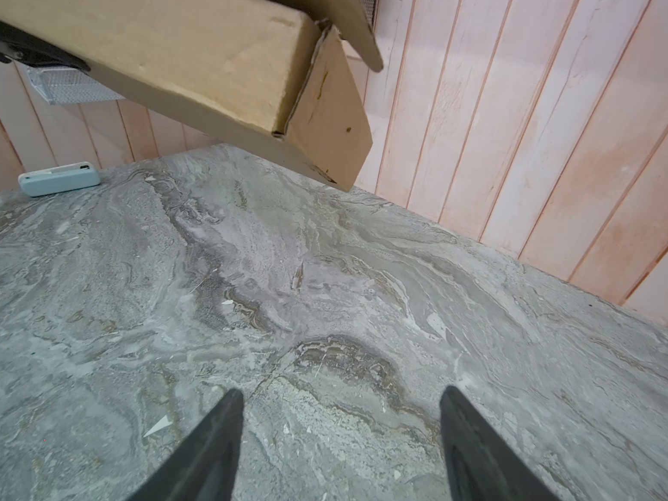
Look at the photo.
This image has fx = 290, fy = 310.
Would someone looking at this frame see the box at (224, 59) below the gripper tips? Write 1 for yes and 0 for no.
0

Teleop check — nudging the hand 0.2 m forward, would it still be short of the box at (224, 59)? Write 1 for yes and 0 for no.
0

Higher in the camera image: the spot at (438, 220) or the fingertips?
the spot at (438, 220)

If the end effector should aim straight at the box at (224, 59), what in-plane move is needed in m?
left by 0.048, up by 0.096

